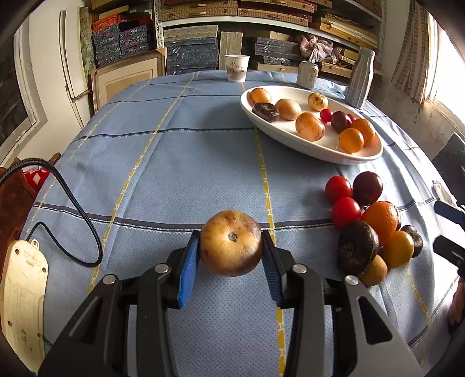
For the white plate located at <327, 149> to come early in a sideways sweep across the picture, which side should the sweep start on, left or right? Right
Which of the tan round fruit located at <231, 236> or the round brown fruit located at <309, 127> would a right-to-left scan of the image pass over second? The tan round fruit
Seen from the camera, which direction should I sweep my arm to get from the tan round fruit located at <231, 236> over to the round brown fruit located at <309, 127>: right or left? Right
